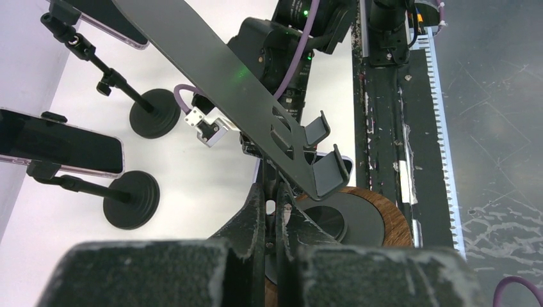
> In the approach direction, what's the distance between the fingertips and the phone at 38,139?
The fingertips would draw even with the phone at 38,139 after a forward move of 0.149 m.
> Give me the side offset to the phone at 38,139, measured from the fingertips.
Measured left/right from the fingertips, the phone at 38,139 sits 0.287 m left.
